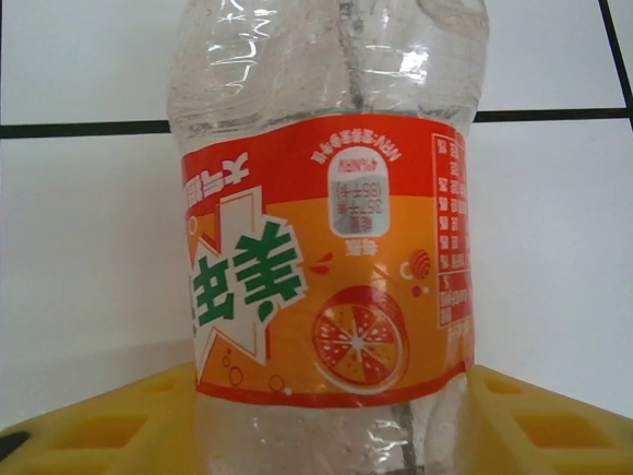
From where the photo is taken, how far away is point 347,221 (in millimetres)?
63

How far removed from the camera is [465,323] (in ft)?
0.238

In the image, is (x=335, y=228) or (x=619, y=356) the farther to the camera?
(x=619, y=356)

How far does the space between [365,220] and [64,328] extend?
3.29 inches

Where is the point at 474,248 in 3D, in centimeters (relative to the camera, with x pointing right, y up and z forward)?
(4.7, -0.3, 12.7)

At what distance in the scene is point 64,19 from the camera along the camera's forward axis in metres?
0.120

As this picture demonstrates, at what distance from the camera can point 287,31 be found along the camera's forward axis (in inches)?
2.99

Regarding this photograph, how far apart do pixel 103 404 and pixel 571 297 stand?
5.00 inches

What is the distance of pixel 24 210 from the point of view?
0.357 ft

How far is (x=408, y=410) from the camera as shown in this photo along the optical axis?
65mm

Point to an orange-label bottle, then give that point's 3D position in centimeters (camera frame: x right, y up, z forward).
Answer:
(331, 262), at (0.2, -0.3, 6.0)

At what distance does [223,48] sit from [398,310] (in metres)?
0.056

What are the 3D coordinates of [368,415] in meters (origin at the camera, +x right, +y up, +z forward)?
(0.007, -0.025, 0.061)

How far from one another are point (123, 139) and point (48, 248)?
3.4cm

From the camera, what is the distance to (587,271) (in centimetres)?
13.2

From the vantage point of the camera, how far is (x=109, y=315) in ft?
0.353
